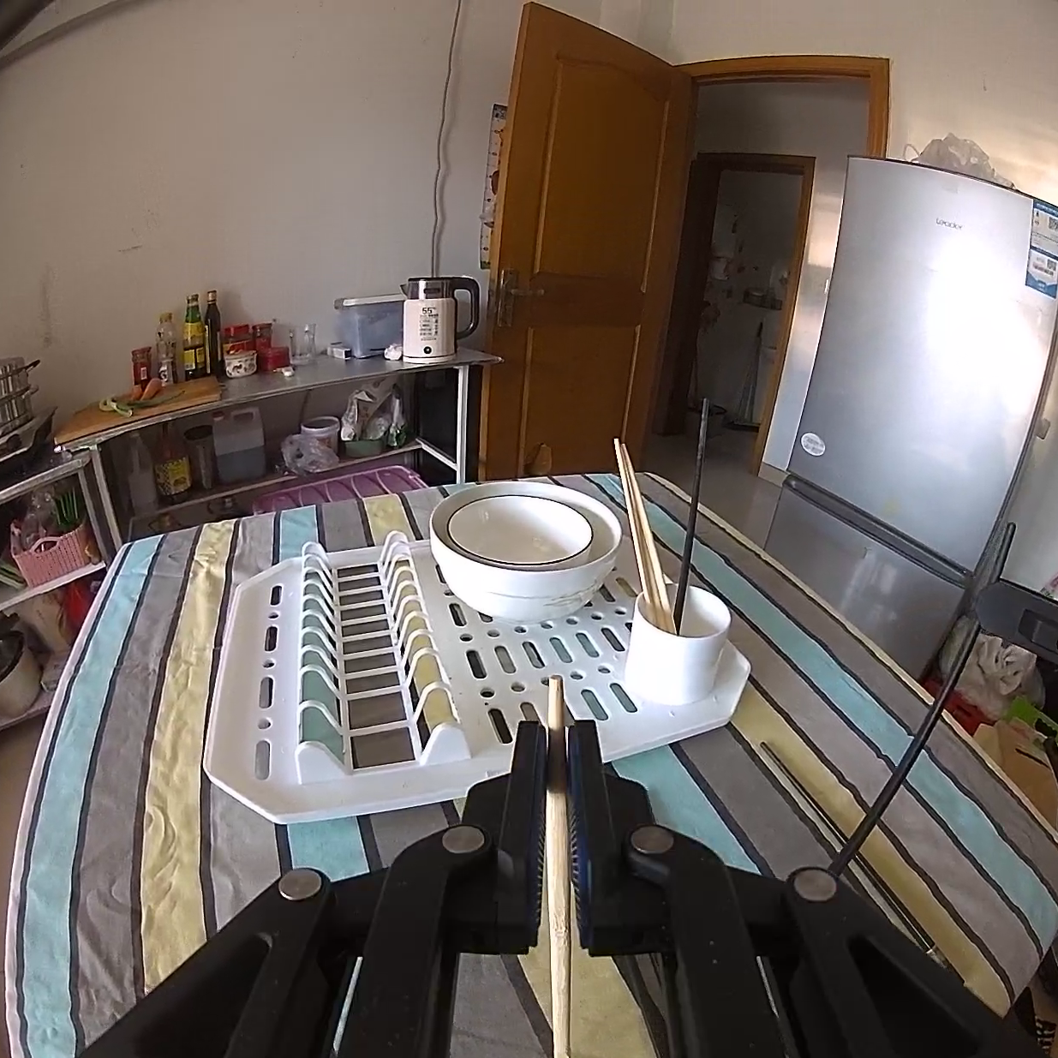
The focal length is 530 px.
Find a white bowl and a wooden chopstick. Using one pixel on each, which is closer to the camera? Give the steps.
White bowl: pixel (530, 593), depth: about 37.7 cm
Wooden chopstick: pixel (554, 740), depth: about 12.0 cm
Compare the depths: 12.0 < 37.7
Closer: wooden chopstick
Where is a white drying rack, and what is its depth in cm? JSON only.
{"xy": [363, 690], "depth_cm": 35.5}
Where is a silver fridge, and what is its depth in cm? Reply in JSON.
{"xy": [935, 357], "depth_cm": 72.5}
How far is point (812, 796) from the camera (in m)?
0.317
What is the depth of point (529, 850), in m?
0.080
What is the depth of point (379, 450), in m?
1.603
